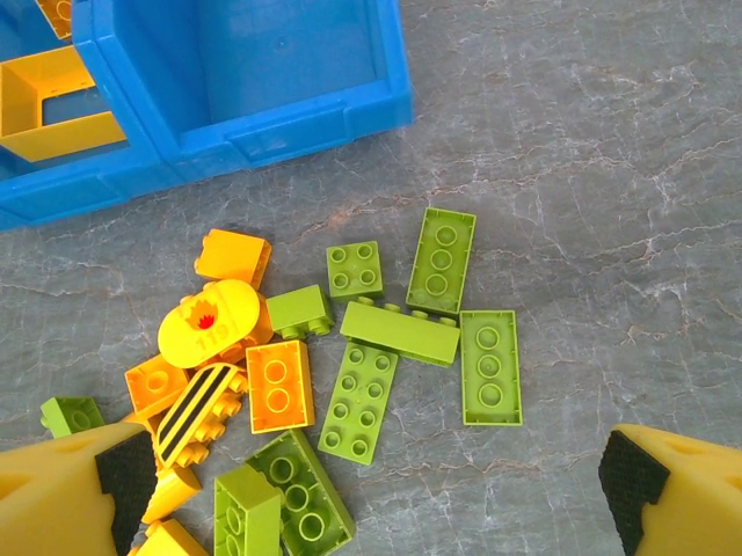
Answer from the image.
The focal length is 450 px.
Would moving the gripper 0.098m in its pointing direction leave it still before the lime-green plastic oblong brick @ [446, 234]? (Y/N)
Y

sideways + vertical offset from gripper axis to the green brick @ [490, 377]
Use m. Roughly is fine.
right 0.06m, down 0.09m

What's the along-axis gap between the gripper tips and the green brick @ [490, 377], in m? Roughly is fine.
0.13m

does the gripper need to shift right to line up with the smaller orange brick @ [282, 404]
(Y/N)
N

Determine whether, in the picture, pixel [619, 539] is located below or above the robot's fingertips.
below

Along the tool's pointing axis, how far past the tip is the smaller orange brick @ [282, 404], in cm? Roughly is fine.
13cm

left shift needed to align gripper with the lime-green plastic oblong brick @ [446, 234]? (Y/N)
N

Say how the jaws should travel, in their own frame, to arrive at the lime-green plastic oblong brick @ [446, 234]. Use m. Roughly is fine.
right 0.04m, down 0.03m, forward 0.20m

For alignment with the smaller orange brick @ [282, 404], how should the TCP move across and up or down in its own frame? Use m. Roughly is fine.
left 0.05m, down 0.11m

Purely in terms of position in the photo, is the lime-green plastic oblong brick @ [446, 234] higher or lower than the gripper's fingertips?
higher

